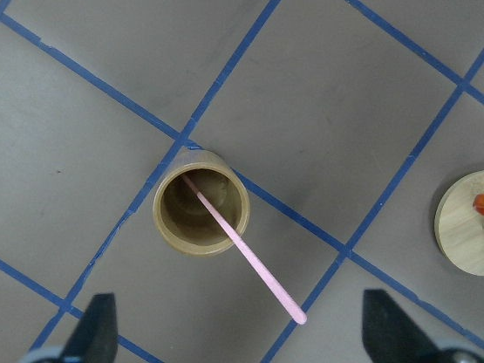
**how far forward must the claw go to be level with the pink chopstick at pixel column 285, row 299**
11.1 cm

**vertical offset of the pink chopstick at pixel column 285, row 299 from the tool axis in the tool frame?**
down 5.1 cm

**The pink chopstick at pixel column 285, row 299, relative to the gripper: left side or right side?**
right

